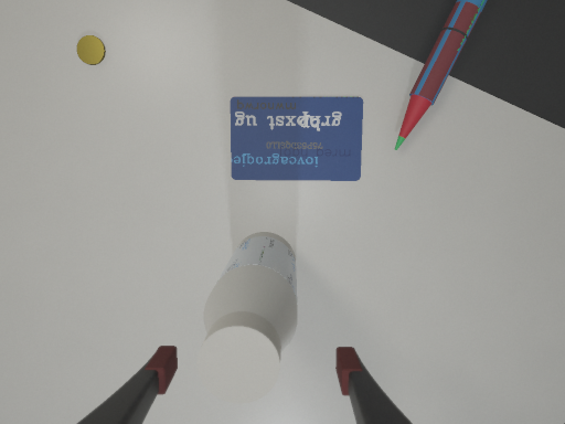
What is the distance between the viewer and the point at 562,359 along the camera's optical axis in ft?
0.911

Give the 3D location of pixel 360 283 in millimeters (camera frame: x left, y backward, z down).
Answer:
(-54, -273, 49)

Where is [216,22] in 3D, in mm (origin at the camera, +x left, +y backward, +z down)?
(42, -249, -120)

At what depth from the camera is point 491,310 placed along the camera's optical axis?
274 millimetres

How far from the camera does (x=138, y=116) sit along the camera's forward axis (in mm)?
259

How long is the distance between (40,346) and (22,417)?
6.1cm

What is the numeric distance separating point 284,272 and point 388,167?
0.110 m

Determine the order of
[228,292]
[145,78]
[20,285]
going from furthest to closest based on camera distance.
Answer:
1. [20,285]
2. [145,78]
3. [228,292]

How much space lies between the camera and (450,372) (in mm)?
281

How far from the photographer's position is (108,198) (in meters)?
0.268

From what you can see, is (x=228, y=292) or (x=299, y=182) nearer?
(x=228, y=292)

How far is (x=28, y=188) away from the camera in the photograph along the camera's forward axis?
26.9 centimetres

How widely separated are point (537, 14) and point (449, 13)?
0.054 metres

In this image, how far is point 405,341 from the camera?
10.97 inches

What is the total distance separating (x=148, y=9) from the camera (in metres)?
0.249

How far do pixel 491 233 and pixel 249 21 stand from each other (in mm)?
211

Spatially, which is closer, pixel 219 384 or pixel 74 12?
pixel 219 384
